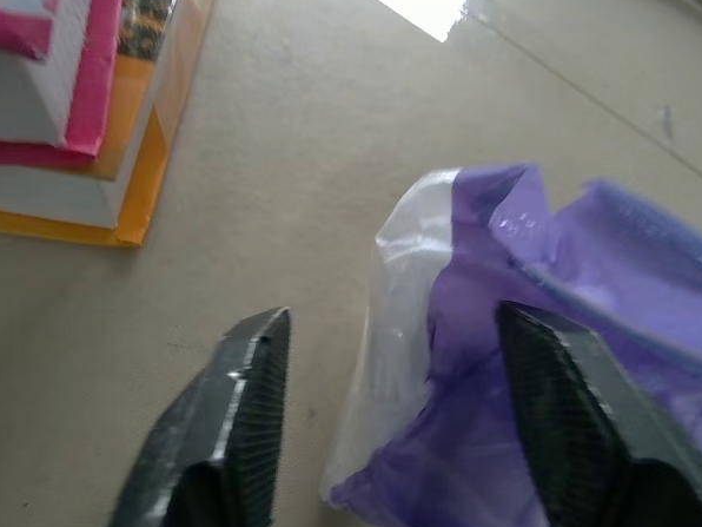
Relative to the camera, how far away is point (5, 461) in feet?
0.312

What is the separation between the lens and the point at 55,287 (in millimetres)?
114

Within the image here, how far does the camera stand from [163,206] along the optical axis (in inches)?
5.22

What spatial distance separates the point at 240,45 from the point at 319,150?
53mm

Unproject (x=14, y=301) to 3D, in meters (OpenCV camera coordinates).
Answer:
(-0.081, 0.009, 0.110)

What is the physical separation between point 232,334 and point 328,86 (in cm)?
11.3

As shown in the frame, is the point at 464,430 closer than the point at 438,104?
Yes

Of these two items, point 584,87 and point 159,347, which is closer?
point 159,347

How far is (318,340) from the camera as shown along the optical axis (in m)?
0.124

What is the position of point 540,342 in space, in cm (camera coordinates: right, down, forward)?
(3.3, 1.4, 8.1)

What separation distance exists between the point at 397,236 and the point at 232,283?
47mm

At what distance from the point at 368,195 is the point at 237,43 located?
76mm

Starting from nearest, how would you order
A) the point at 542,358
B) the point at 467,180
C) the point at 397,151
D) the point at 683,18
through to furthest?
the point at 542,358 < the point at 467,180 < the point at 397,151 < the point at 683,18

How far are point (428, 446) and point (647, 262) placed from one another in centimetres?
8.0

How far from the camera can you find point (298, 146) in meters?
0.155

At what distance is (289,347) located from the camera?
116mm

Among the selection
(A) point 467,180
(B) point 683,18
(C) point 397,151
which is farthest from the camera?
(B) point 683,18

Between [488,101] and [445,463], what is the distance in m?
0.149

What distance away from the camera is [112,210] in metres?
0.120

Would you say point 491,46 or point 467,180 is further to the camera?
point 491,46

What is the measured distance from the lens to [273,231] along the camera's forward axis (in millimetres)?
138

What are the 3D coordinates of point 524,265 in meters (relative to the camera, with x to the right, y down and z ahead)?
(0.038, 0.001, 0.101)

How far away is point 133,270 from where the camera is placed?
0.121 metres
